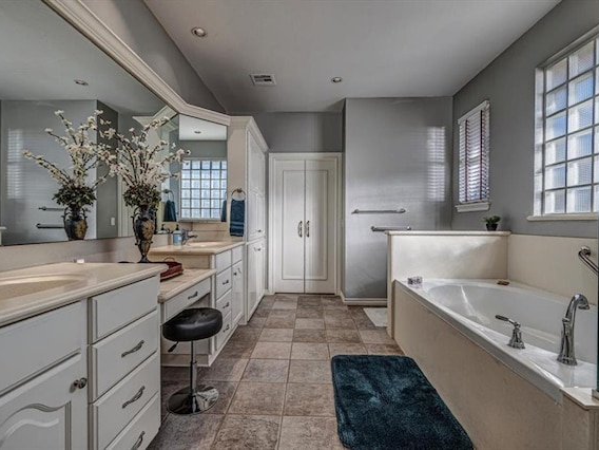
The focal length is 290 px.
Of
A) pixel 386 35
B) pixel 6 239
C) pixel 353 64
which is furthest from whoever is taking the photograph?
pixel 353 64

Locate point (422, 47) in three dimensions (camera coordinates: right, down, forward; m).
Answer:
(1.13, -1.64, 2.71)

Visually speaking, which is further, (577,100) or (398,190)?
(398,190)

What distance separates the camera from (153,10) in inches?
85.6

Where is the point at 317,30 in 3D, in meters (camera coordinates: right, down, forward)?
(0.16, -1.62, 2.46)

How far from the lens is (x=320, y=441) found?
4.83 feet

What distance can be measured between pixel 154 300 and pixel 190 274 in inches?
24.4

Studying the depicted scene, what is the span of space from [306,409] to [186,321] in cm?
86

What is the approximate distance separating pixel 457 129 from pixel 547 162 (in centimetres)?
155

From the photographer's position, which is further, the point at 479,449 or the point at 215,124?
the point at 215,124

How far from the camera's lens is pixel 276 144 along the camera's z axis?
4.29 m

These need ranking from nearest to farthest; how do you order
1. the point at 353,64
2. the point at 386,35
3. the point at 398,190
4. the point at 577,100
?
the point at 577,100, the point at 386,35, the point at 353,64, the point at 398,190

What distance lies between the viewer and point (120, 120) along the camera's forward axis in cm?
178

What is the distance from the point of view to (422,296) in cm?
215

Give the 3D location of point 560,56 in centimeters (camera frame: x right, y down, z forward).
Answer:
(193, -124, 217)

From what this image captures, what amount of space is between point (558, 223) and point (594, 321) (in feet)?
2.45

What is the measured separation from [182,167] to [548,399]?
273 centimetres

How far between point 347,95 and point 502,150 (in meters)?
1.88

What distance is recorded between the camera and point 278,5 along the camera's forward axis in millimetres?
2176

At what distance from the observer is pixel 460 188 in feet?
11.9

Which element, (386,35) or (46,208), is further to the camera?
(386,35)

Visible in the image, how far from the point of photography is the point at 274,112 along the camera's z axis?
4283 mm

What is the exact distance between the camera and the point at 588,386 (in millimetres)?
1020
